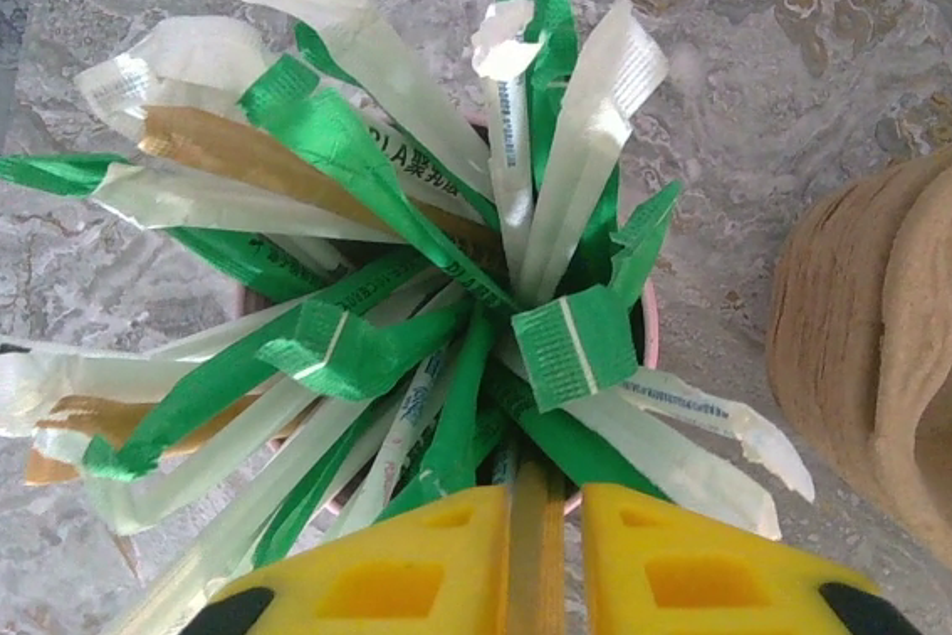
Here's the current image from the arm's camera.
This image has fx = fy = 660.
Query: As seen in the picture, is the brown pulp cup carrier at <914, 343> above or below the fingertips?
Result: above
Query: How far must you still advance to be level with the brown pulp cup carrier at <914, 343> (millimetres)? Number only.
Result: 54
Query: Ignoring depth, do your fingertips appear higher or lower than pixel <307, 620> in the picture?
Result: higher
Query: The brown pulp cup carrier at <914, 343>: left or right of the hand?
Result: right
